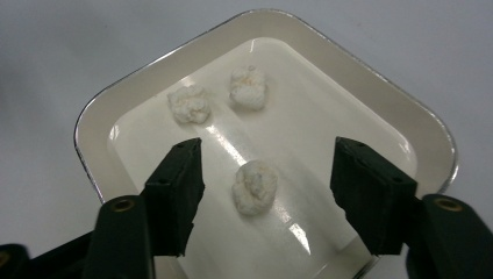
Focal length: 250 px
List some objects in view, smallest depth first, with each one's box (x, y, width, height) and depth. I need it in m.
white cotton ball: [233, 160, 44, 55], 0.113 m
white cotton ball: [167, 86, 43, 37], 0.140 m
white cotton ball: [230, 66, 36, 44], 0.141 m
white metal tray: [76, 10, 381, 269], 0.153 m

